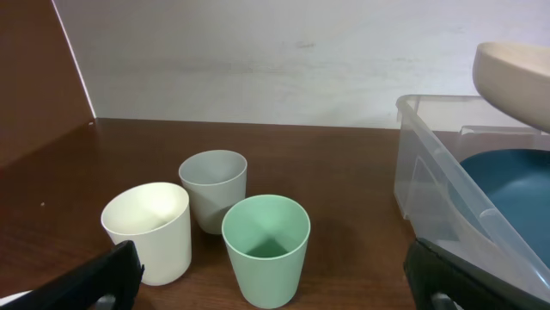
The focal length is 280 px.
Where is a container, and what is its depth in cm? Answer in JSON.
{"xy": [455, 127], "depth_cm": 36.7}
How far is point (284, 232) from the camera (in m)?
0.282
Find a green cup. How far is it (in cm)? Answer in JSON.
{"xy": [266, 226], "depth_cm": 28.8}
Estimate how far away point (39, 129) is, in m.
0.564
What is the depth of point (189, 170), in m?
0.332
